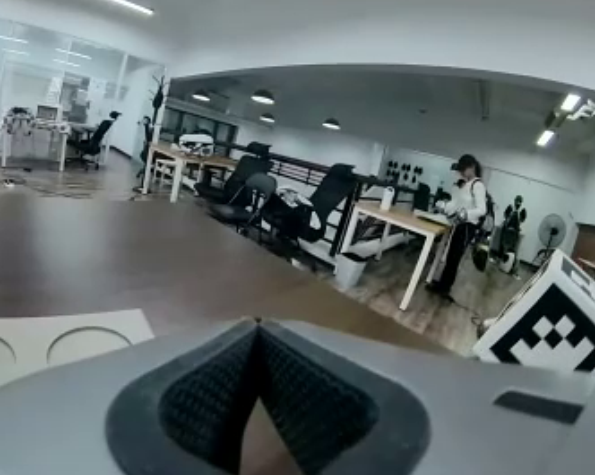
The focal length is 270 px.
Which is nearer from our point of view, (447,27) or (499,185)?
(447,27)

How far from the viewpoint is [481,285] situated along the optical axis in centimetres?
364.4

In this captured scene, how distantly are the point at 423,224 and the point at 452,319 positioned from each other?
100.1cm

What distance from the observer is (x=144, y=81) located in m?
3.974

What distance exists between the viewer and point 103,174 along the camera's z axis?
348.4cm

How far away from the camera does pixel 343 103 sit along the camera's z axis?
464.1cm

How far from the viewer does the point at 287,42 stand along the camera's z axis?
272.4 cm

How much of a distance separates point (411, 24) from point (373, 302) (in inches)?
100.17

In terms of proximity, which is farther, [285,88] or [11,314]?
[285,88]

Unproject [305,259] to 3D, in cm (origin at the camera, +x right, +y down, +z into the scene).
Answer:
(8.2, 21.6, 273.4)

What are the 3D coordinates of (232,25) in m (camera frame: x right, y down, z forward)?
(-0.899, -3.186, 3.219)

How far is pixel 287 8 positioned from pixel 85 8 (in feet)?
11.081

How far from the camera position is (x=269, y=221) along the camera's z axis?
7.503 feet

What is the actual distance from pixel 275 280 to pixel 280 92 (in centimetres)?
491.8

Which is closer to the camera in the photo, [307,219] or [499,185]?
[307,219]

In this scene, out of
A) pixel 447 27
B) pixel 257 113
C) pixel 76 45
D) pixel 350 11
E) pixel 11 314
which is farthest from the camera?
pixel 257 113

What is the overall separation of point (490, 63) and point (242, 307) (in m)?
2.521

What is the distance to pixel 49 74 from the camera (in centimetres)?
263.7

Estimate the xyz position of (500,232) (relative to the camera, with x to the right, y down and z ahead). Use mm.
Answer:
(4451, 28, 5416)

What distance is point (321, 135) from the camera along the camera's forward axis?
4966 millimetres

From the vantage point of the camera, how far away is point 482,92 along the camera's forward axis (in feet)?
13.352

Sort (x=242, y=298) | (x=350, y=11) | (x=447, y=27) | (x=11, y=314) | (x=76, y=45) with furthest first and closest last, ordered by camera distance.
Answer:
(x=76, y=45) > (x=350, y=11) > (x=447, y=27) > (x=242, y=298) > (x=11, y=314)

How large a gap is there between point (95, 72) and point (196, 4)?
7.181 feet
